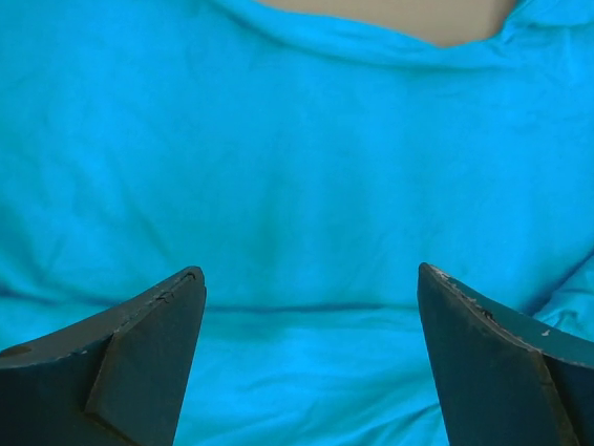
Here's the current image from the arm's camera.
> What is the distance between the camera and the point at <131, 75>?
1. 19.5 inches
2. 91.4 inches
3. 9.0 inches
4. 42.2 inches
3
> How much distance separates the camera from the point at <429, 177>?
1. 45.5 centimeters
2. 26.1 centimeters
2
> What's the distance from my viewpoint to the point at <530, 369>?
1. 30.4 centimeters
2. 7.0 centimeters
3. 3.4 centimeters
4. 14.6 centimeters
2
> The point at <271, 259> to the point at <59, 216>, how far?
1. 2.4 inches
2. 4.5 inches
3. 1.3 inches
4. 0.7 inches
2
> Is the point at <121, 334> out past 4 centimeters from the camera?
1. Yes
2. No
1
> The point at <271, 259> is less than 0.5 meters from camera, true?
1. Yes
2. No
1
